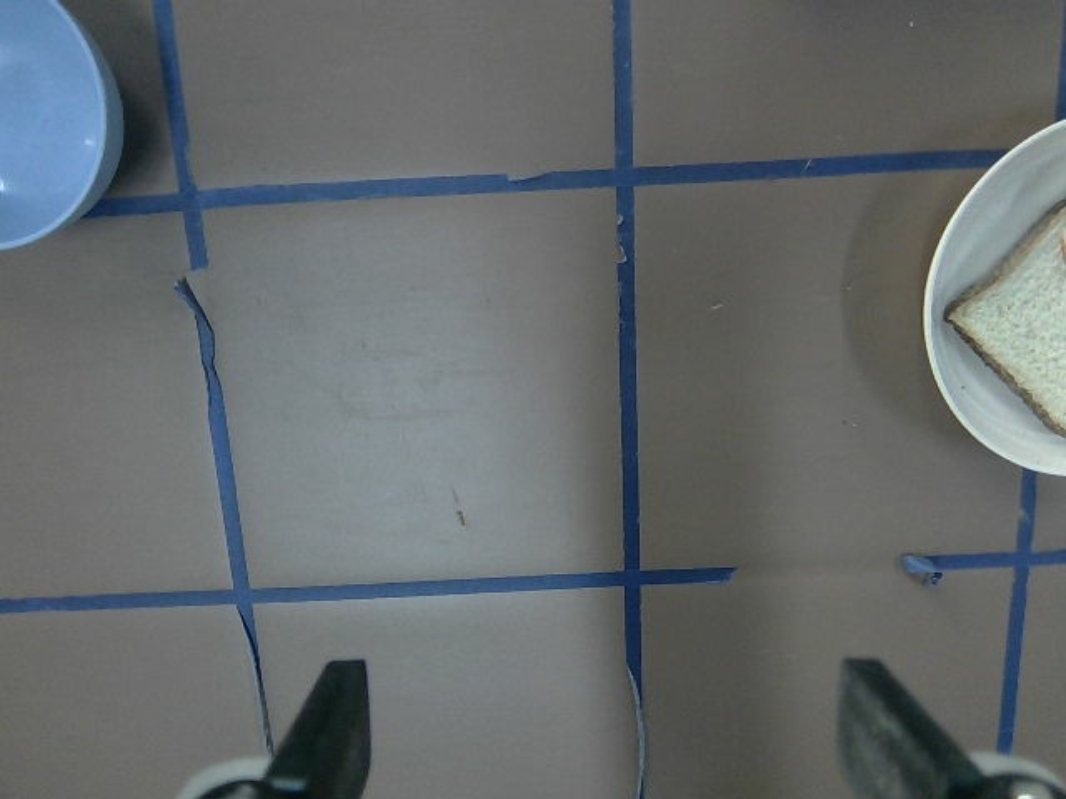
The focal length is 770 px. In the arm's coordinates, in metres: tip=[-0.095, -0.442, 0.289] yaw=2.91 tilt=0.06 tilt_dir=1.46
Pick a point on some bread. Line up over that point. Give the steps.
Bread: pixel (1008, 317)
Where the gripper would land: (558, 414)
Gap right in the picture ≈ 0.248 m
Gap up in the picture ≈ 0.052 m
Picture right, in the arm's axes = (cos(yaw), sin(yaw)) = (cos(2.91), sin(2.91)) = (-0.973, 0.230)
Picture up, in the arm's axes = (-sin(yaw), cos(yaw)) = (-0.230, -0.973)
Move = gap right × picture right + gap up × picture up = 0.248 × (-0.973, 0.230) + 0.052 × (-0.230, -0.973) = (-0.253, 0.006) m
Target = tip + move = (-0.095, -0.442) + (-0.253, 0.006) = (-0.348, -0.436) m
Length of the move = √((-0.253)² + 0.006²) = 0.253 m
Already lined up (within 0.02 m)? 0.253 ≥ 0.02, so no
